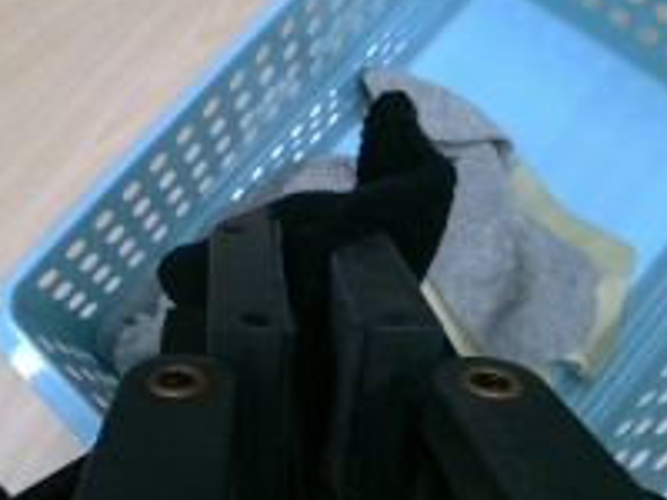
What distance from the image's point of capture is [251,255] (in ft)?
0.330

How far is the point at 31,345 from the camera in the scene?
23.5 centimetres

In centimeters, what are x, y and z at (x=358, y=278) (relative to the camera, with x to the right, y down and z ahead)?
(0.3, 0.4, 9.7)

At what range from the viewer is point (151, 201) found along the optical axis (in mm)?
286

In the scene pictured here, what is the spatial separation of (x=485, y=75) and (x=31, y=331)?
9.45 inches

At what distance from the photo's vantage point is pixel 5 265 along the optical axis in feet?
1.081

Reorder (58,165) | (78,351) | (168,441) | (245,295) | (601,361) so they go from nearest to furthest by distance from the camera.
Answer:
(168,441) → (245,295) → (78,351) → (601,361) → (58,165)

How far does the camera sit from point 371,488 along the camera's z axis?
0.293ft

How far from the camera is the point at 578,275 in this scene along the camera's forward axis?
31.1cm

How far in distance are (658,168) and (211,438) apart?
1.073ft

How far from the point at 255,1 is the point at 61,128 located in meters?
0.119

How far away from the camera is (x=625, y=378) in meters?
0.319

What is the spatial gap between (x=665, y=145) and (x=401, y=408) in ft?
1.008

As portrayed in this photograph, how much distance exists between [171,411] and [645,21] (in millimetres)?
330

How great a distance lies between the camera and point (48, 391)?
0.231m

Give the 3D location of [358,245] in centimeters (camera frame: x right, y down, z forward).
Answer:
(0.3, -0.1, 11.2)

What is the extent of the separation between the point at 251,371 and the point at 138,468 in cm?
2.4

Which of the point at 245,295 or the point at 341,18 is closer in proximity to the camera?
the point at 245,295

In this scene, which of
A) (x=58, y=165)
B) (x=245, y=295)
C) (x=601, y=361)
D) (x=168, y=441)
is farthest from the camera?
(x=58, y=165)

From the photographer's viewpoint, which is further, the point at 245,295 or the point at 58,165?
the point at 58,165

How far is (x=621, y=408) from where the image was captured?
0.311 metres

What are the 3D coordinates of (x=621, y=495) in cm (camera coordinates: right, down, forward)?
(2.4, 2.1, 6.3)
